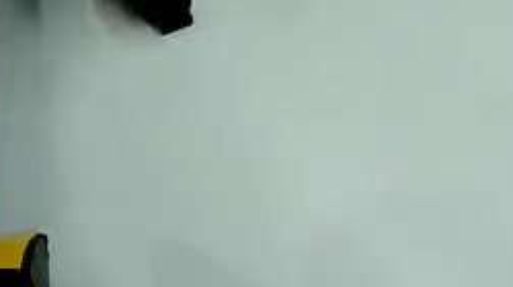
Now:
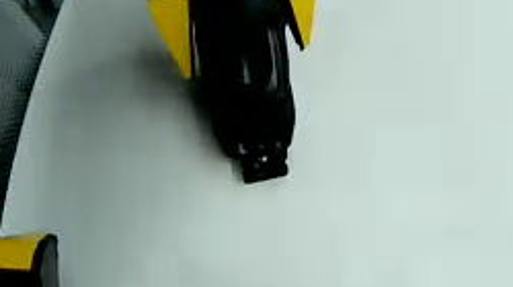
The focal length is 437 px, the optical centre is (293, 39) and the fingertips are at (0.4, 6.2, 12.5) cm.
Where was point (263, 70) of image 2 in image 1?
out of view
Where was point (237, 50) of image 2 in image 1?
out of view
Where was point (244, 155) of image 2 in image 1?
[159, 18]
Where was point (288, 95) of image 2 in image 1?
out of view
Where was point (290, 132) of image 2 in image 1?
out of view
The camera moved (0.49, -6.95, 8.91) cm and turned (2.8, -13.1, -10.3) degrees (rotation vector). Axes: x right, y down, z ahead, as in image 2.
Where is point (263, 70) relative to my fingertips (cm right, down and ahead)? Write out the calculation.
Same point in image 1: out of view, so can't triangulate
Depth ≈ 20.6 cm
Right of the camera = (x - centre x) * depth / focal length = (263 - 293) * 20.6 / 437 = -1.4 cm
Down from the camera = (y - centre y) * depth / focal length = (70 - 39) * 20.6 / 437 = 1.5 cm
Offset = (right, down, depth) - fingertips = (-1.4, 1.5, 20.6) - (0.4, 6.2, 12.5) = (-1.8, -4.7, 8.1) cm
Between the fingers? no
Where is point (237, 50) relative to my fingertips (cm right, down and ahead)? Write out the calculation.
Same point in image 1: out of view, so can't triangulate
Depth ≈ 20.2 cm
Right of the camera = (x - centre x) * depth / focal length = (237 - 293) * 20.2 / 437 = -2.6 cm
Down from the camera = (y - centre y) * depth / focal length = (50 - 39) * 20.2 / 437 = 0.5 cm
Offset = (right, down, depth) - fingertips = (-2.6, 0.5, 20.2) - (0.4, 6.2, 12.5) = (-3.0, -5.7, 7.7) cm
Between the fingers? no
